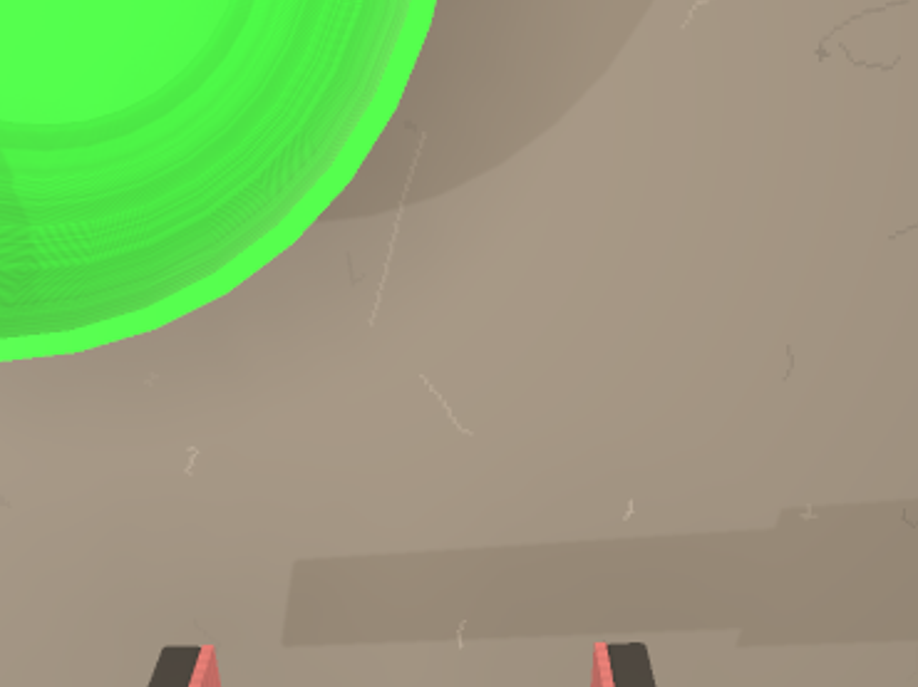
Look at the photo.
Query: whats the distance to the bowl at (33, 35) from the gripper fingers
(in centimetres) Tell me briefly.
Result: Distance from the fingertips to the bowl: 11.7cm.
Query: whats the distance to the spot at (542, 130) from the gripper fingers
(in centimetres) Tell me briefly.
Result: Distance from the fingertips to the spot at (542, 130): 9.4cm.
Query: whats the distance to the spot at (589, 383) from the gripper fingers
(in centimetres) Tell me briefly.
Result: Distance from the fingertips to the spot at (589, 383): 6.0cm.
